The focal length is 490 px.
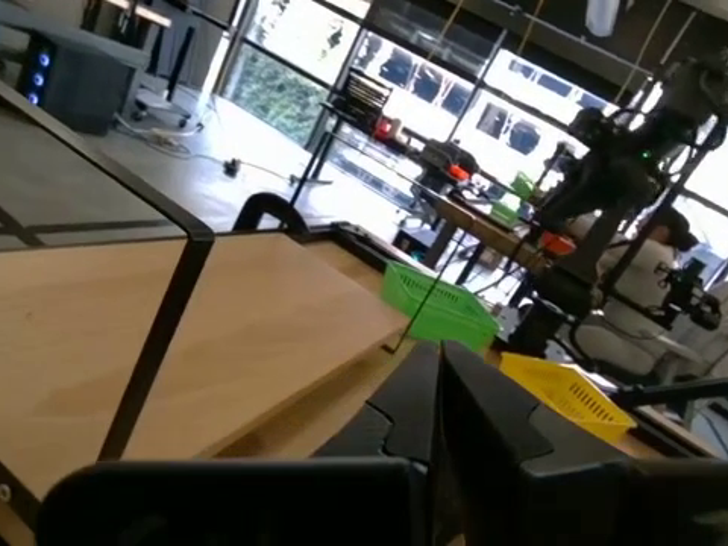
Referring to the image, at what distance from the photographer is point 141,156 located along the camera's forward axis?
317.1 cm

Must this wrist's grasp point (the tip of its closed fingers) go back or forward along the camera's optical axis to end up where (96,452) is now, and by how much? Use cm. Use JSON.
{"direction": "forward", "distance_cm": 12.6}

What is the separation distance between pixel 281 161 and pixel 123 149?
110.0 cm

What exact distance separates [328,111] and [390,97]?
472mm

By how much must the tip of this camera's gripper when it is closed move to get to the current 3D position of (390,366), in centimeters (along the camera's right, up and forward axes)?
(1.4, -8.3, 43.2)

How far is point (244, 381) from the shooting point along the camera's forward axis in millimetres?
329

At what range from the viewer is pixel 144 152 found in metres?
3.26

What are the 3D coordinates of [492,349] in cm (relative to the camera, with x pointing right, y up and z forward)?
(19.4, -11.6, 73.2)

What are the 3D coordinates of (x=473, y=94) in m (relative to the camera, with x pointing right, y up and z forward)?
(0.799, 1.289, 3.521)

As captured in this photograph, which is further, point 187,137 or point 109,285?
point 187,137

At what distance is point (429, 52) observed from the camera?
367.3 cm

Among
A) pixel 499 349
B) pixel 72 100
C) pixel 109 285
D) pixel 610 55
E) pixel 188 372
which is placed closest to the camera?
pixel 188 372

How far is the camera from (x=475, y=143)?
3.57 meters

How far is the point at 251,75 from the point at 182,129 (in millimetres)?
715

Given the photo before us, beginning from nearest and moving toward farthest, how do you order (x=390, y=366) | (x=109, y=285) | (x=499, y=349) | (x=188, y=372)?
(x=188, y=372) < (x=109, y=285) < (x=390, y=366) < (x=499, y=349)

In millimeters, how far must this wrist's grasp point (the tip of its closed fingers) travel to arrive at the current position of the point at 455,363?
18

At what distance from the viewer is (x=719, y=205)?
334.8 centimetres

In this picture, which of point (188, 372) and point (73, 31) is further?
point (73, 31)

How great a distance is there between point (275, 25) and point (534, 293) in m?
3.90

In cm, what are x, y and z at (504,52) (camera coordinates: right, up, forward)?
(101.8, 159.6, 350.3)

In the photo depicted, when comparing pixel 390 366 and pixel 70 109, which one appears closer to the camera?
pixel 390 366

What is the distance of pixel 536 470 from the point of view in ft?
0.18

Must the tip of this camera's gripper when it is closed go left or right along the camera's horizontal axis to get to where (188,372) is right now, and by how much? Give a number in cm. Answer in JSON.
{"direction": "left", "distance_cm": 12.5}

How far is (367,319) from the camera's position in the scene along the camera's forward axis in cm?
50.7

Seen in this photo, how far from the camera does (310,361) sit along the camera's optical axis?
38.5cm

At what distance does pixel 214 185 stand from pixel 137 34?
1.11 metres

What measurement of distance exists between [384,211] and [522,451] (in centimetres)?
358.5
